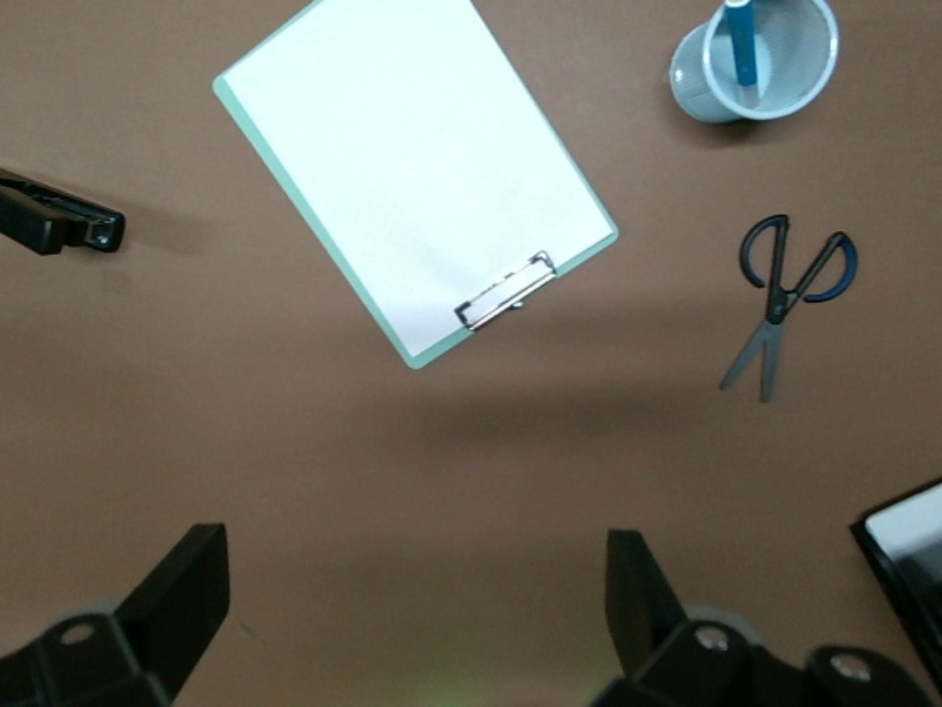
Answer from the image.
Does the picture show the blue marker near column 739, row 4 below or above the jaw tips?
Above.

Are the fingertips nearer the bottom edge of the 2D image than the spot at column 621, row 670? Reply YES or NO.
NO.

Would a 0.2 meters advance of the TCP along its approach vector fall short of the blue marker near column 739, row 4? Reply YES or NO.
YES.

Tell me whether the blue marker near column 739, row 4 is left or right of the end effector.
Right.

